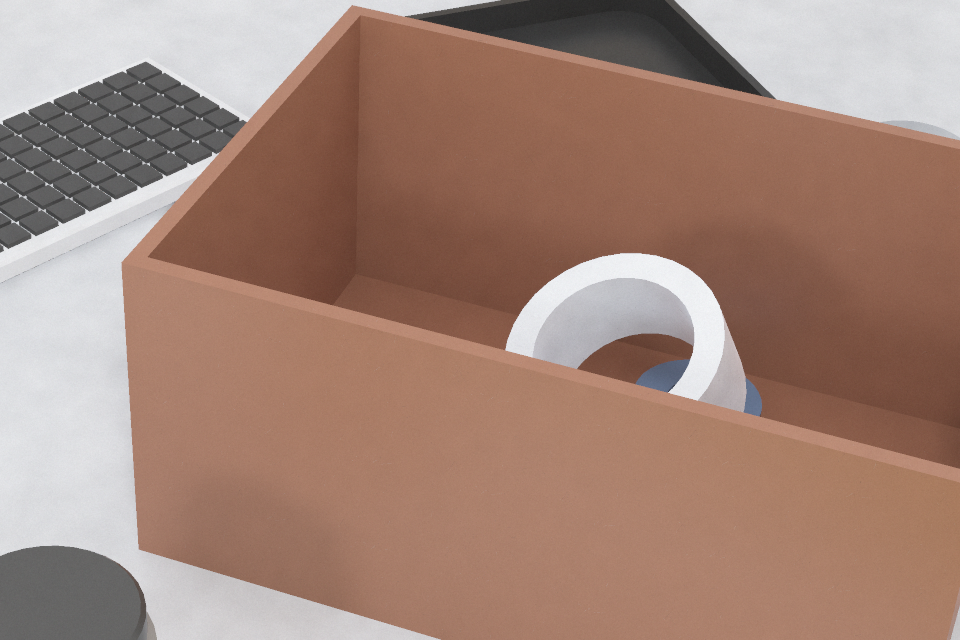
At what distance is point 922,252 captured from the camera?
3.623ft

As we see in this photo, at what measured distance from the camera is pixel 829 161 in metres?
1.09

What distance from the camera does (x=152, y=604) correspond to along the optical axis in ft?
3.36

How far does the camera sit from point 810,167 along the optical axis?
1.10m

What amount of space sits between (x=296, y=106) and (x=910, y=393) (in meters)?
0.36

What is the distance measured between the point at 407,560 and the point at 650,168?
26.5 cm

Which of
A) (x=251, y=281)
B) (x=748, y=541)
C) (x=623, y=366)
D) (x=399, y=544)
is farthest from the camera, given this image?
(x=623, y=366)

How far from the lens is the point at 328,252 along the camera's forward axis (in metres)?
1.19

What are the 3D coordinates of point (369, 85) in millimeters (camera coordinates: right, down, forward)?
(-59, -126, 1167)

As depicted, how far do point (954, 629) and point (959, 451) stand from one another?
5.21 inches

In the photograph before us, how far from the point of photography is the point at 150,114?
52.95 inches

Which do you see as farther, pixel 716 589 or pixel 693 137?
pixel 693 137

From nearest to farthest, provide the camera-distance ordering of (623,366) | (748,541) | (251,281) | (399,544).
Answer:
(748,541), (399,544), (251,281), (623,366)

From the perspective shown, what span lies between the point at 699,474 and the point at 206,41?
66.4cm

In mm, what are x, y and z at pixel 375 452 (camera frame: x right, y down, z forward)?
(-46, 59, 964)

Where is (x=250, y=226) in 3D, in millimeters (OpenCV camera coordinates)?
(-113, -46, 1068)

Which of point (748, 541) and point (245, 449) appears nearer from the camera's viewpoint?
point (748, 541)

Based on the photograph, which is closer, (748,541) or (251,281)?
(748,541)

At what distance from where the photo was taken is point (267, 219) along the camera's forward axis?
42.82 inches

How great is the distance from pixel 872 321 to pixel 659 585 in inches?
10.07

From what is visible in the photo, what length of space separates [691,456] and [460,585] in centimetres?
14.7

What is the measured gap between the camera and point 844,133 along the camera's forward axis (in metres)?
1.08

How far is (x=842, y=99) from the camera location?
1435mm
